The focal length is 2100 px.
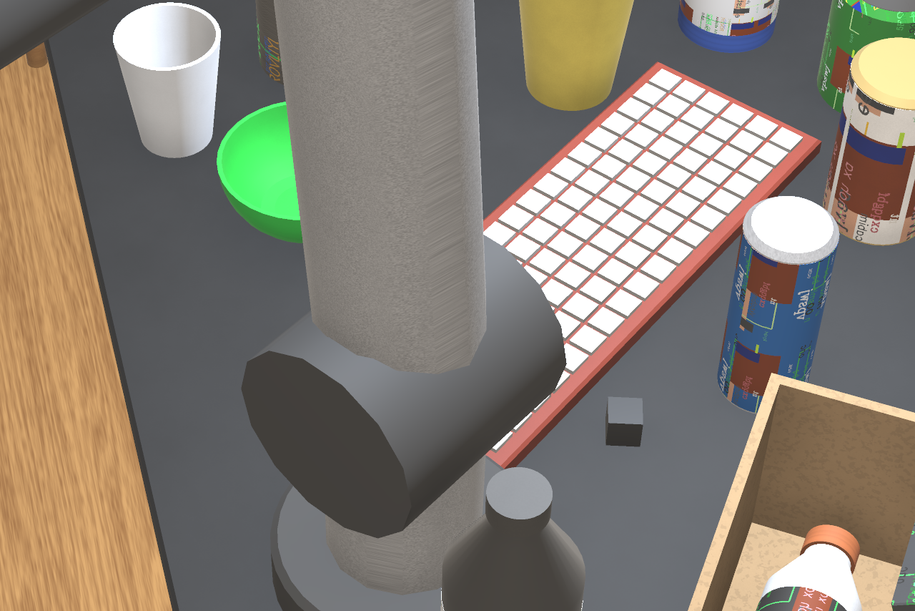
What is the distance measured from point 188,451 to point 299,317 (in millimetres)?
122

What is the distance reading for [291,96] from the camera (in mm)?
894

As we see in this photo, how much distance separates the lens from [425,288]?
94.1 cm

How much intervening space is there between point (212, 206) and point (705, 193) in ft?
1.034

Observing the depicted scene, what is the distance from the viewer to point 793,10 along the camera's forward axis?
1.496 meters

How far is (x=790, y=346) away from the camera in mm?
1186

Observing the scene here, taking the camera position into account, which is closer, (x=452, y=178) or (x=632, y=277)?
(x=452, y=178)

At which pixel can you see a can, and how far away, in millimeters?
(776, 297), 1157 millimeters

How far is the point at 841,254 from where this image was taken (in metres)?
1.327

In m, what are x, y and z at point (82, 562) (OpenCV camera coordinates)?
(-0.413, 0.283, 2.308)

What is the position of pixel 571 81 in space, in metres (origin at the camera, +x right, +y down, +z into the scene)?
(0.076, -0.149, 1.392)

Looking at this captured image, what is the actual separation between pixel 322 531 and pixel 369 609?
5.7 centimetres

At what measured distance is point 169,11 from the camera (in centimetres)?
135.5

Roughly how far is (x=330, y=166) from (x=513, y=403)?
7.12 inches

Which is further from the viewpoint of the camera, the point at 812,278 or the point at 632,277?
the point at 632,277

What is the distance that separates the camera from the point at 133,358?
4.108 feet

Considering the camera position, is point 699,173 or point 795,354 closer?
point 795,354

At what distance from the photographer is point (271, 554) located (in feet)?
3.666
